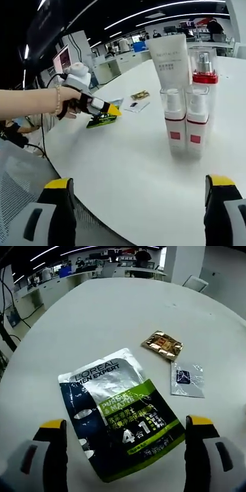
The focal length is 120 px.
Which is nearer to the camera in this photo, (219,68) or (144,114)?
(144,114)

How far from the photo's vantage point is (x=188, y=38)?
264.9cm

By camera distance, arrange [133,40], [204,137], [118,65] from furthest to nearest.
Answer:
1. [133,40]
2. [118,65]
3. [204,137]

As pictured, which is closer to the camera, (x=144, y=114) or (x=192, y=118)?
(x=192, y=118)

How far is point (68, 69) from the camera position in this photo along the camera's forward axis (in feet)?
0.92

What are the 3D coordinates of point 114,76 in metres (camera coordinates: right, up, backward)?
(-0.317, 1.507, -3.724)

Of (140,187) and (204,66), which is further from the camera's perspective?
(140,187)

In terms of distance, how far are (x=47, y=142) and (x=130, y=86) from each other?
1.530ft

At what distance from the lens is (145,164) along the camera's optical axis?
20.7cm

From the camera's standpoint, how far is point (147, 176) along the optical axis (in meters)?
0.18

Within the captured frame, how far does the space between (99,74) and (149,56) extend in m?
1.70

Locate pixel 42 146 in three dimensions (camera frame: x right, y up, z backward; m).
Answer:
(-0.365, -0.100, -0.444)

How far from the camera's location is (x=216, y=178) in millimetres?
66

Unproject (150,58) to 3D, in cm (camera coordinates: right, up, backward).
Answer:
(60.9, 155.9, -250.9)

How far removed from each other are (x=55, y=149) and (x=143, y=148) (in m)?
0.32

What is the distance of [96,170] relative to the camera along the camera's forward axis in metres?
0.24

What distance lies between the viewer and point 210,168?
14.5 centimetres

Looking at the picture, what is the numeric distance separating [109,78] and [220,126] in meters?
3.85

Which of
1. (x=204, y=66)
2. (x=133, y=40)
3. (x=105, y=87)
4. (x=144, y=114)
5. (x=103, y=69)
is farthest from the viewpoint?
(x=133, y=40)

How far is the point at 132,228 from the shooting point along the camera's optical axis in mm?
123

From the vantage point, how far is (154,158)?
209mm

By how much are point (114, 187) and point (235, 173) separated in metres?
0.21

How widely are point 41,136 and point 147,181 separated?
165.4cm
